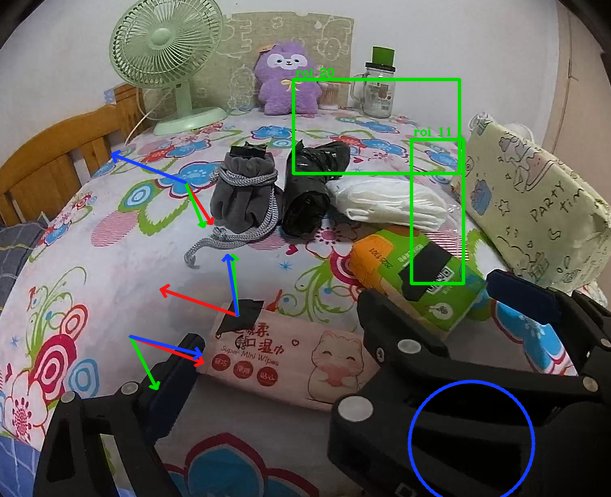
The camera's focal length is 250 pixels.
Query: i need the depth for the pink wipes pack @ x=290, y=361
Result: approximately 0.097 metres
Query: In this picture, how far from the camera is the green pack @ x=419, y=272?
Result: approximately 0.124 metres
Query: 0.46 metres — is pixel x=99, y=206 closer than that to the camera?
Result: yes
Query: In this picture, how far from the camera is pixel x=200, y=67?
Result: approximately 0.347 metres
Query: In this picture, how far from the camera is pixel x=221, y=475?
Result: approximately 0.065 metres
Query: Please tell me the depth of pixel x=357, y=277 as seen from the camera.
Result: approximately 0.143 metres
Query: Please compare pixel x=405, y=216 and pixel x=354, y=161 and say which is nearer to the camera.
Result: pixel x=405, y=216
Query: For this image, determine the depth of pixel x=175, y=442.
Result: approximately 0.073 metres
